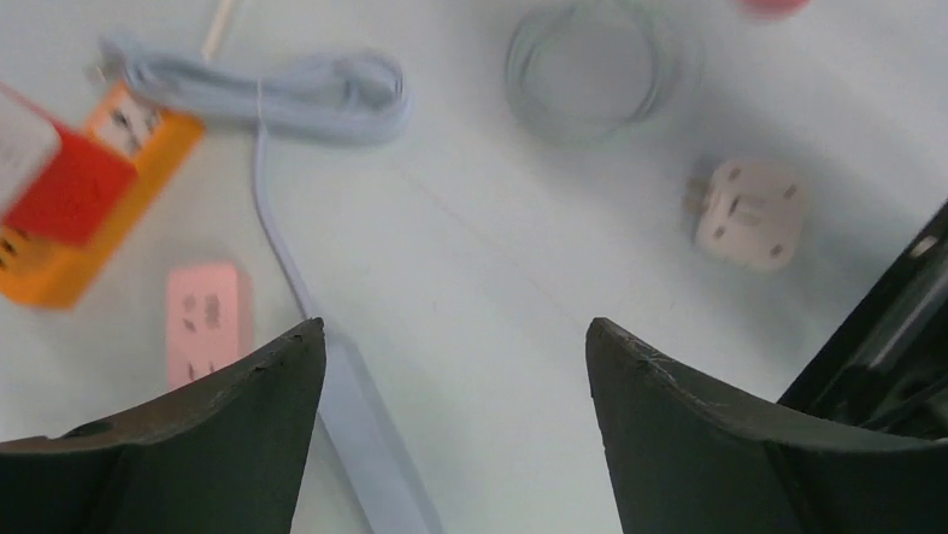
[request] When the white square plug adaptor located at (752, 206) is moved to the pink plug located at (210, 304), is the motion up or down in the image?
[reply] down
[request] Quick one: in the image, is the pink plug right of the white square plug adaptor or left of it?
[reply] left
